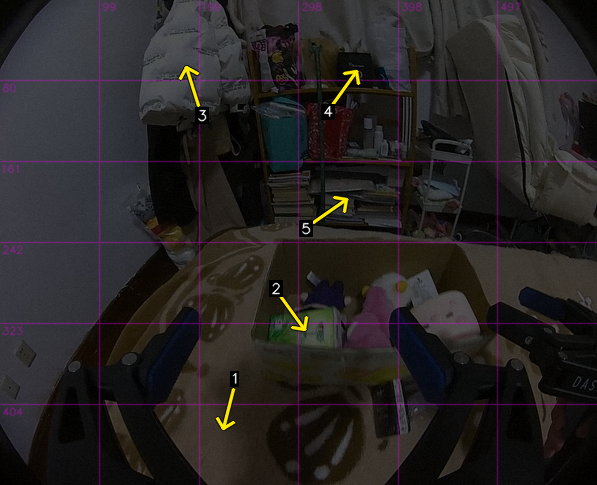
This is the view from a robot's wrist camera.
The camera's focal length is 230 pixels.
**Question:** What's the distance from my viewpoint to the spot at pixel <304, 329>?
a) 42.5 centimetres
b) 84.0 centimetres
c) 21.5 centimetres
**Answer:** c

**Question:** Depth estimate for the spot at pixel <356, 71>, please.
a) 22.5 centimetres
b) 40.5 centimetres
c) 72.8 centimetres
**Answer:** c

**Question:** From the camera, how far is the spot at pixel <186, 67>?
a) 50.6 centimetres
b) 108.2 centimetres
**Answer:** a

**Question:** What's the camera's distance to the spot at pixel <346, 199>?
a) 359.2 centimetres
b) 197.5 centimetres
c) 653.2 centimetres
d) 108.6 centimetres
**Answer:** d

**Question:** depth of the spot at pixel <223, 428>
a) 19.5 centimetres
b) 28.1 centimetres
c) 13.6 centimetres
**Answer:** a

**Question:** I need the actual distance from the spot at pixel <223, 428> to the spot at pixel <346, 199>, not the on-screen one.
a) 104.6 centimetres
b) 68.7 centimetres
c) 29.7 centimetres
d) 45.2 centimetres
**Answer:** a

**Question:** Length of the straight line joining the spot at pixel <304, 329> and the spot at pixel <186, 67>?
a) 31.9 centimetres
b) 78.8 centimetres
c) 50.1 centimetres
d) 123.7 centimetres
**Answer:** b

